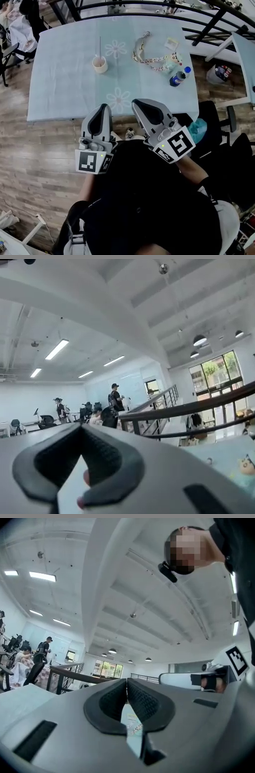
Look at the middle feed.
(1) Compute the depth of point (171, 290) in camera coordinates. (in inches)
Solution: 101.6 inches.
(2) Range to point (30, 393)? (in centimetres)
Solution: 395.1 centimetres.
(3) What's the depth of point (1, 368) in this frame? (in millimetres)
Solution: 2654 millimetres.
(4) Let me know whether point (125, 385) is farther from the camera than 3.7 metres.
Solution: Yes.
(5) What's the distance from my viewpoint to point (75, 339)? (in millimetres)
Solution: 3336 millimetres.
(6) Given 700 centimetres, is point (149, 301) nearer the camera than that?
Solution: Yes.
